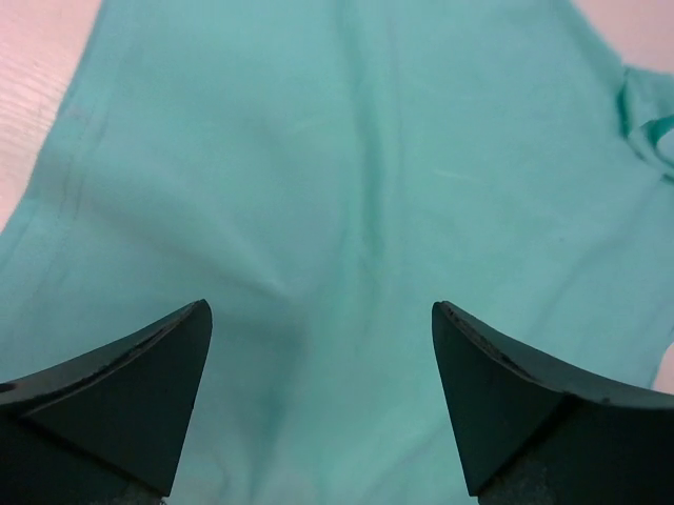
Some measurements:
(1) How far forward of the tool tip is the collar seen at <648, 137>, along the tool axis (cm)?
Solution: 26.2 cm
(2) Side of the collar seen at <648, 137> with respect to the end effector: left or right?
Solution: right
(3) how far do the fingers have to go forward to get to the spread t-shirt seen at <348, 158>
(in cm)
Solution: 12.8 cm
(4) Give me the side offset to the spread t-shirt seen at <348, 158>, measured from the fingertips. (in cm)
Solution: right 1.1 cm
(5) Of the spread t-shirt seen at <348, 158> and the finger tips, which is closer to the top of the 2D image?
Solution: the spread t-shirt seen at <348, 158>
